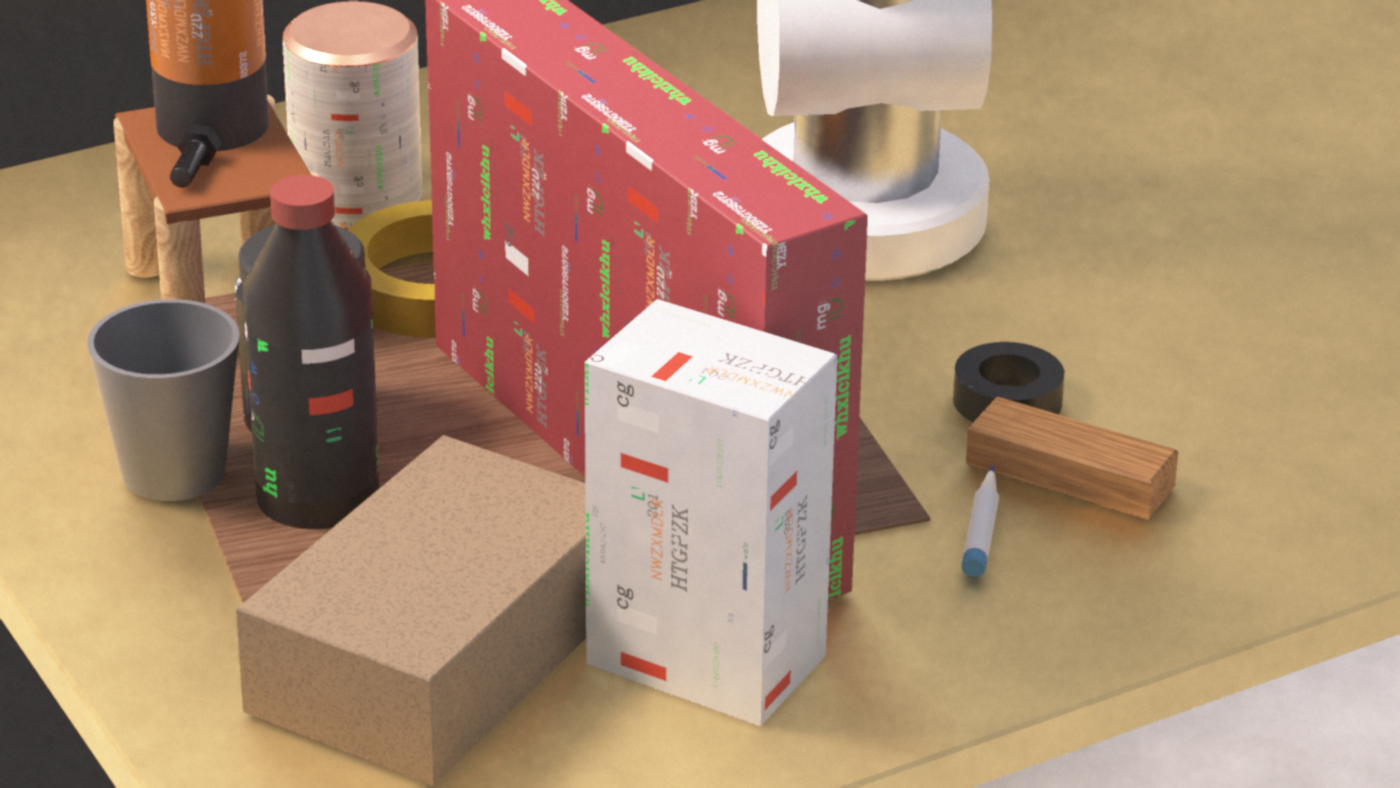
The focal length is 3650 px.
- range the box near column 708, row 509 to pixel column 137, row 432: 0.33 m
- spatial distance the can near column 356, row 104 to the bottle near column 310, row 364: 0.30 m
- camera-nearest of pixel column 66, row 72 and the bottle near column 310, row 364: the bottle near column 310, row 364
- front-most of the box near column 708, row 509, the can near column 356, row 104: the box
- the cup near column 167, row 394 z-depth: 1.77 m
